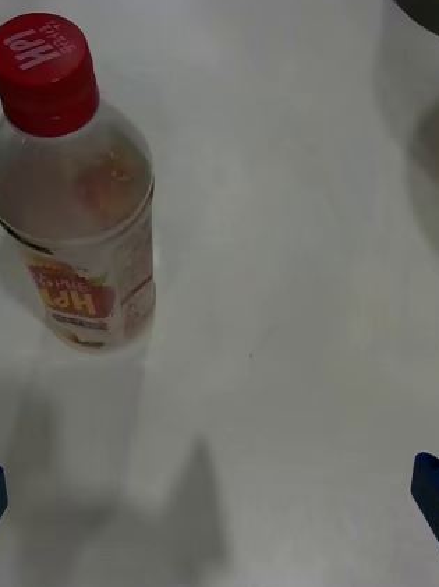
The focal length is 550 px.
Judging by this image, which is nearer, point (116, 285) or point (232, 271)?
point (116, 285)

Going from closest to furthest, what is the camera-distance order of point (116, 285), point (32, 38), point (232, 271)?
point (32, 38)
point (116, 285)
point (232, 271)

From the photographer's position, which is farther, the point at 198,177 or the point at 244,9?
the point at 244,9

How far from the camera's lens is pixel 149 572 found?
0.948 feet

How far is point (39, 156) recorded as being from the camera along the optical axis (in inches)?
7.27

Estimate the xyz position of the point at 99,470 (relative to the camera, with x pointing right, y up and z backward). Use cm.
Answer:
(-6.9, -10.1, -30.7)

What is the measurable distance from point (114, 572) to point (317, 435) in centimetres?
14.0

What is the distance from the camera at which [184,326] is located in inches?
13.78

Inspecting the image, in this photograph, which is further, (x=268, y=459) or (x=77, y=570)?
(x=268, y=459)

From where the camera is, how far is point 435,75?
467 millimetres

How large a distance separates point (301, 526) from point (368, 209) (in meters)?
0.226

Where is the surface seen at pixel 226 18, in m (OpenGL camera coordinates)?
(0.006, 0.228, -0.464)

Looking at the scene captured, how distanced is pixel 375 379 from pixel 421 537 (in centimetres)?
9.7

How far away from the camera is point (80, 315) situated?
28.2 cm

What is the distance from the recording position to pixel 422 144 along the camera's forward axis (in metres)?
0.437

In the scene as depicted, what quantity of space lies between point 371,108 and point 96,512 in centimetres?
36.0

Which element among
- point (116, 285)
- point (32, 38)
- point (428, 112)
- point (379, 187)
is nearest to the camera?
point (32, 38)

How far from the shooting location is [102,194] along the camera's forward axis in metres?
0.199

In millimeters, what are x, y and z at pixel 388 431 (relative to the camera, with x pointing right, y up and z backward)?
(105, -86, -341)

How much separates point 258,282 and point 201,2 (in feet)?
0.855

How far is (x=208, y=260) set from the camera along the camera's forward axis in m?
0.372

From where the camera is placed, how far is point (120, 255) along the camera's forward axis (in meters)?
0.233

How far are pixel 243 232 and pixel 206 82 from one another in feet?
0.440
